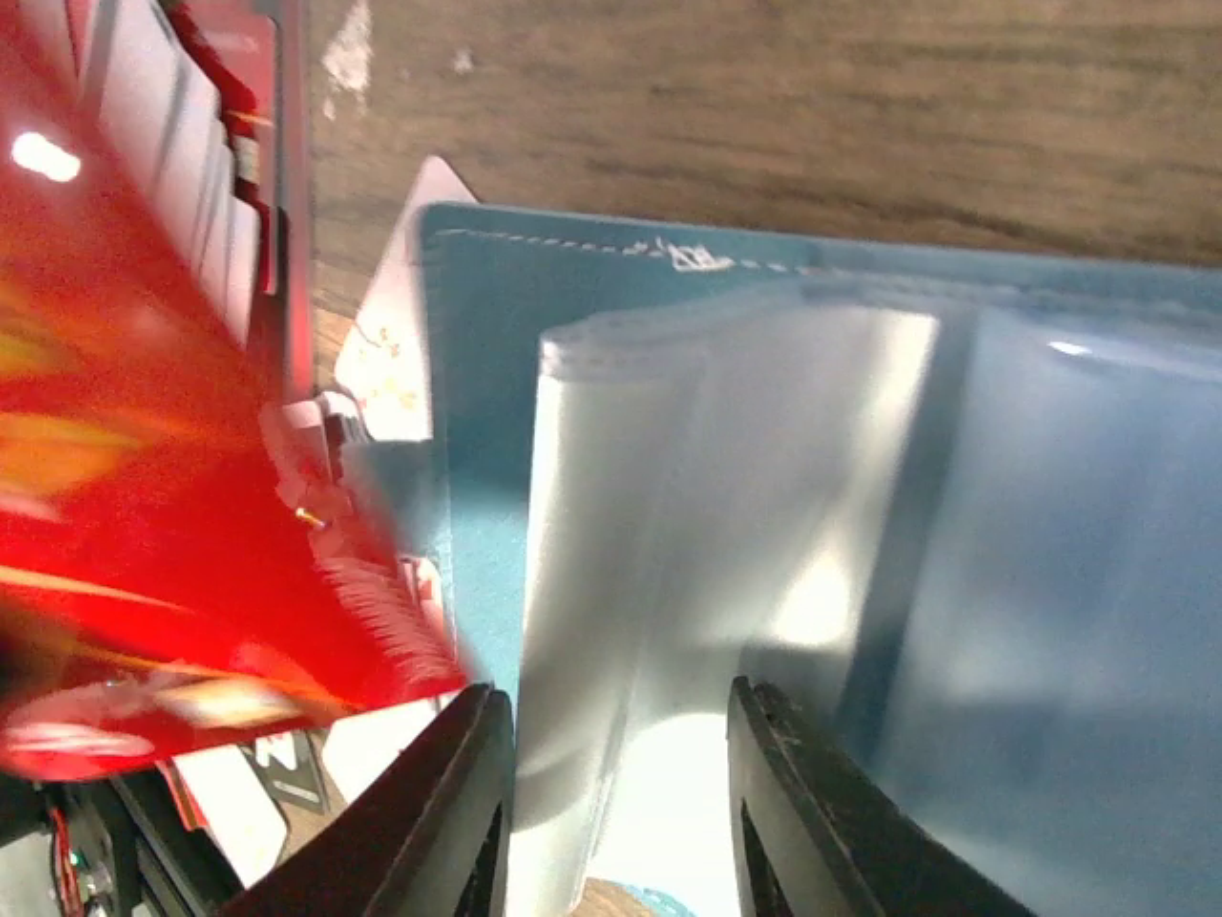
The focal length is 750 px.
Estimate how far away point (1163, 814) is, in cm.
7.2
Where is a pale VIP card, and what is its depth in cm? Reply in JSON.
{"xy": [384, 358], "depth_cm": 14.0}
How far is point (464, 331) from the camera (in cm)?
12.3
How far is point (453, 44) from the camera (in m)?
0.114
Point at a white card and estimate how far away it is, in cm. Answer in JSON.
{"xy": [249, 826], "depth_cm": 23.6}
